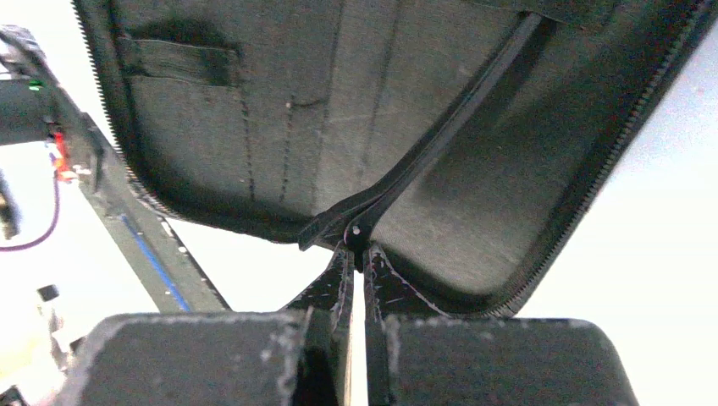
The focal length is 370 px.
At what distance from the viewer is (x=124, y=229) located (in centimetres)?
37.5

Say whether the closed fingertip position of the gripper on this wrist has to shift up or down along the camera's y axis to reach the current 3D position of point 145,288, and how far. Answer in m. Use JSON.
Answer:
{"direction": "down", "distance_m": 0.073}

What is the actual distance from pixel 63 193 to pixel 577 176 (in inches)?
22.45

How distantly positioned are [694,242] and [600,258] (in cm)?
2.5

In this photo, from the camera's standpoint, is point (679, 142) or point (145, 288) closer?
point (679, 142)

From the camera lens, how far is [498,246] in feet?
0.461

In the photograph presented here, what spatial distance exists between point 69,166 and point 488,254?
18.50 inches

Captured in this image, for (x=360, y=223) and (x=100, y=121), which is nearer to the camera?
(x=360, y=223)

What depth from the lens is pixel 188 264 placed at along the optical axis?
0.316 m

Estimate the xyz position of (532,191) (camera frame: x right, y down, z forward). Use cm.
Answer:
(6.0, -0.5, 12.7)

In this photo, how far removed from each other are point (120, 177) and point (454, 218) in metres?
0.338

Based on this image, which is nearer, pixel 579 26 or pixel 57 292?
pixel 579 26

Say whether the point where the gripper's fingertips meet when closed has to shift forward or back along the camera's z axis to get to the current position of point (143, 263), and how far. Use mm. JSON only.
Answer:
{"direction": "forward", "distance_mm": 221}

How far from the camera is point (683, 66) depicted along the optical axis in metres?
0.098

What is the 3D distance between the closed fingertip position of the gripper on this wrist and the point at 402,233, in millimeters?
19

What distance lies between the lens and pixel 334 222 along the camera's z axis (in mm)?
129

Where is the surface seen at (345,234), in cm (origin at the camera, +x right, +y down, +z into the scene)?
(-0.6, 1.1, 12.8)

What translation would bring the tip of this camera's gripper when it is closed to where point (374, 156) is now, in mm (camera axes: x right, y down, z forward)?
(6, -37, 5)

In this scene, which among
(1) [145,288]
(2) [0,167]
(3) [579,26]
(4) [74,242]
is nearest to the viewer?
(3) [579,26]

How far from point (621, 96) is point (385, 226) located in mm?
93

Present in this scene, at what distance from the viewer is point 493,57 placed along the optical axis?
4.56 inches

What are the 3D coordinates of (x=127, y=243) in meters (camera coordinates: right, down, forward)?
(-0.247, 0.041, 0.380)

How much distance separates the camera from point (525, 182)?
12.7 centimetres

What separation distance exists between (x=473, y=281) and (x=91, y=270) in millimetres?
540

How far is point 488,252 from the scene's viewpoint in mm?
143

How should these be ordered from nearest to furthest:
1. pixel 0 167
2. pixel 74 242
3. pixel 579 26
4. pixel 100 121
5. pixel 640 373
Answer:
pixel 579 26
pixel 640 373
pixel 100 121
pixel 74 242
pixel 0 167

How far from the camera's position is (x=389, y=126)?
14.6cm
